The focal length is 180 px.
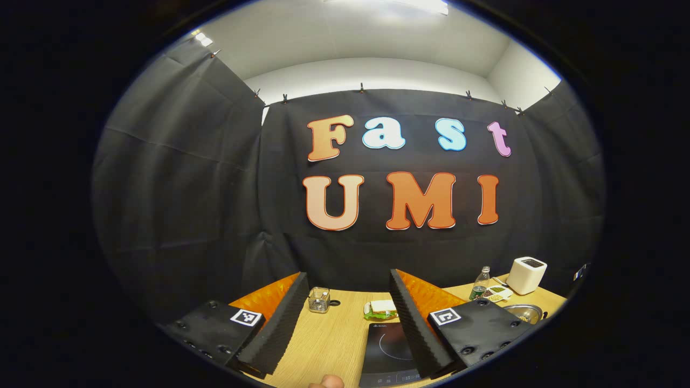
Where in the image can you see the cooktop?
(385, 345)

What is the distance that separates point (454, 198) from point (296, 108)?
1.167 meters

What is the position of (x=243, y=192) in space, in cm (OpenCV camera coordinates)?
(-51.2, -2.4, 76.0)

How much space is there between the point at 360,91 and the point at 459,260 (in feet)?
4.279

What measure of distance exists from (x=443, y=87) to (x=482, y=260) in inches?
72.24

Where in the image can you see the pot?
(522, 311)

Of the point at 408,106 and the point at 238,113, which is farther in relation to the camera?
the point at 408,106

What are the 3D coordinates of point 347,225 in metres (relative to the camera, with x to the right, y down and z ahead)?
(0.011, 0.164, 0.859)

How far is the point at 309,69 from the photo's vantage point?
4.955 feet

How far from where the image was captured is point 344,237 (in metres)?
0.859

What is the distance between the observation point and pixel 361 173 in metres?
0.865

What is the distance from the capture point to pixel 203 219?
0.491 metres

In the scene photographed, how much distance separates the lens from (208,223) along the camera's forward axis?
518 mm

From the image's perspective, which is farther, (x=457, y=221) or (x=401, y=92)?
(x=401, y=92)

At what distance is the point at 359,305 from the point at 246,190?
824 mm

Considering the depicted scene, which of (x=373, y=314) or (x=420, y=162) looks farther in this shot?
(x=420, y=162)

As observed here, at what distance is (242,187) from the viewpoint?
2.491ft

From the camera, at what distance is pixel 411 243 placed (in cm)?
79.0

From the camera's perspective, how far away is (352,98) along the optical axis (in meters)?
0.943
